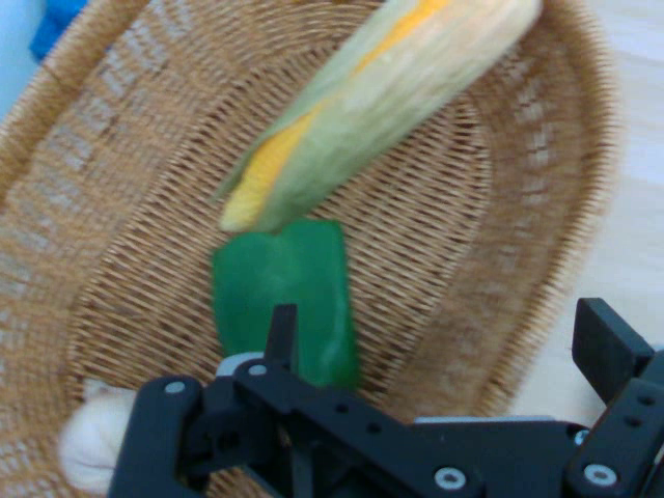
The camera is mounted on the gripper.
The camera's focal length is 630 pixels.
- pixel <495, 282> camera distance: 11.5 inches
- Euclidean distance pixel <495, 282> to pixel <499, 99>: 4.2 inches
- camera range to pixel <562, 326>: 12.3 inches
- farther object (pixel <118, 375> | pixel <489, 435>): Pixel <118, 375>
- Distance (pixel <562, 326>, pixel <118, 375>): 8.9 inches
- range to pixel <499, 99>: 13.3 inches
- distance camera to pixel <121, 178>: 13.7 inches
